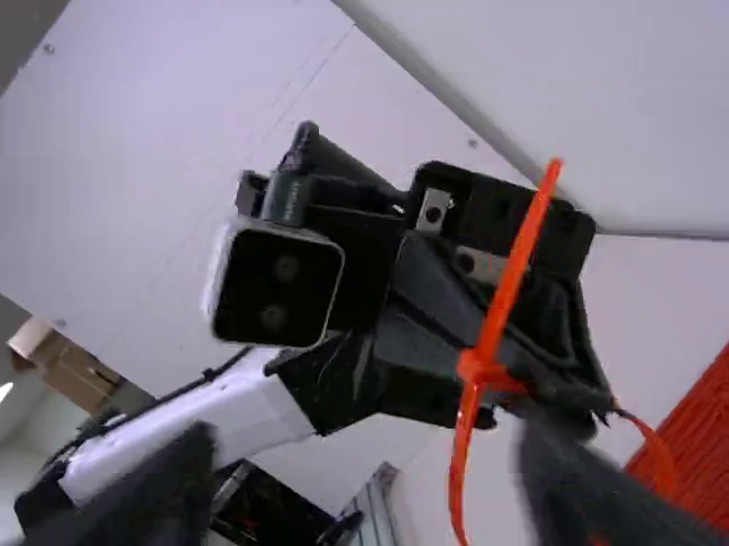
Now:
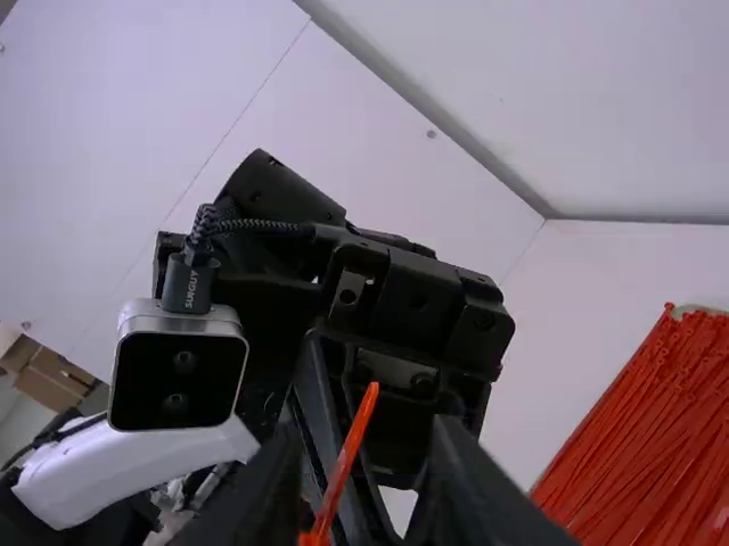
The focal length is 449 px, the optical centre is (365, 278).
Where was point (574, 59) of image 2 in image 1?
[639, 65]
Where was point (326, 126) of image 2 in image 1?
[365, 132]
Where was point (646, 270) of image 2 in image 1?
[706, 291]
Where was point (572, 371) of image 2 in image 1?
[622, 396]
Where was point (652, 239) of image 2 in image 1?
[712, 259]
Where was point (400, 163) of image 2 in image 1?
hidden
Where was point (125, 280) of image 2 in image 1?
[158, 282]
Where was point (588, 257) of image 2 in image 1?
[638, 276]
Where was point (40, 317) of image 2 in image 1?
[71, 317]
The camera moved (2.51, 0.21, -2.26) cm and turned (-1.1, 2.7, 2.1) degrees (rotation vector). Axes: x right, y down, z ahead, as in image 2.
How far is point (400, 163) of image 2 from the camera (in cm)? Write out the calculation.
Same point in image 1: hidden, so can't triangulate
Depth ≈ 86.4 cm
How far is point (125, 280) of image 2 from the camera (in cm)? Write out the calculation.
Same point in image 1: (158, 282)
Lens distortion: small
Corrected for the turn = (158, 282) rotated by (1.1, -2.7, -2.1) degrees = (132, 282)
Disparity in x = 132 - 125 = 7 px, too small to triangulate
Depth ≈ 80.4 cm
